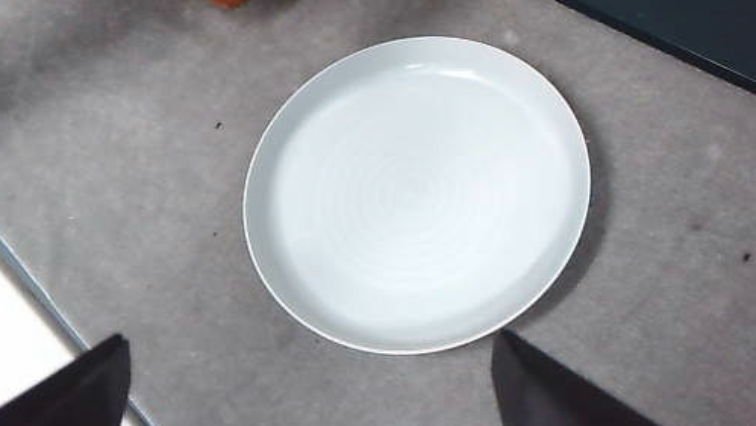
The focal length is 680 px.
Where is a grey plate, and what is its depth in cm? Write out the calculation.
Position in the image: (417, 191)
Edges: (243, 195), (590, 195)
Span in pixels = 590 − 243 = 347 px
Real span ≈ 18.6 cm
Depth = focal length × real span / span in pixels = 680 × 18.6 / 347 = 36.4 cm
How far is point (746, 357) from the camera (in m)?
0.298
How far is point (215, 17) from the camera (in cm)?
48.6
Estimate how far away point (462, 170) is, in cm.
37.3
